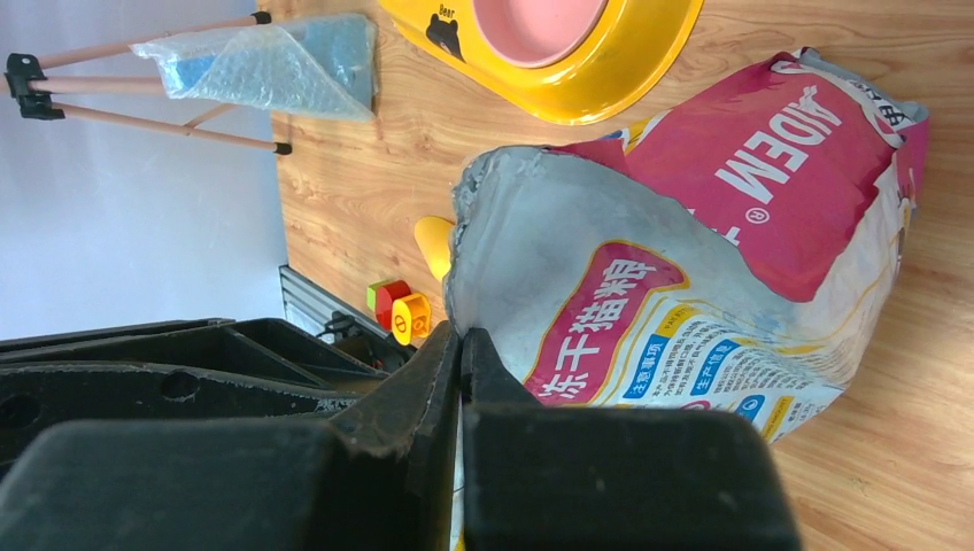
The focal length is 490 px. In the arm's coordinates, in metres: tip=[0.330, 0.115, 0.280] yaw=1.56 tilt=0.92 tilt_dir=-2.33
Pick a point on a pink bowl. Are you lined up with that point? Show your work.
Pink bowl: pixel (532, 29)
Going straight down, the gripper lands at: (751, 213)
Offset right in the picture ≈ -0.168 m
Offset up in the picture ≈ 0.129 m
Picture right, in the arm's axes = (cos(yaw), sin(yaw)) = (cos(1.56), sin(1.56)) = (0.011, 1.000)
Picture up, in the arm's axes = (-sin(yaw), cos(yaw)) = (-1.000, 0.011)
Move = offset right × picture right + offset up × picture up = -0.168 × (0.011, 1.000) + 0.129 × (-1.000, 0.011) = (-0.131, -0.167) m
Target = tip + move = (0.330, 0.115) + (-0.131, -0.167) = (0.199, -0.052) m
Distance to move = √((-0.131)² + (-0.167)²) = 0.212 m
Lined up (within 0.02 m)? 0.212 ≥ 0.02, so no
